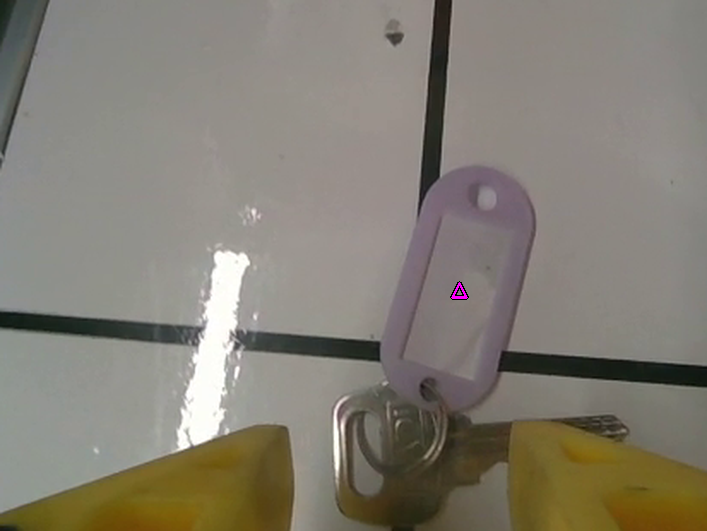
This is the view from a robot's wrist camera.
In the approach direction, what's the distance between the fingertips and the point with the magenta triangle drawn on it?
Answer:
4.4 cm
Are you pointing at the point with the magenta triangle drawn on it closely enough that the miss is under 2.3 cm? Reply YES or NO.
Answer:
YES
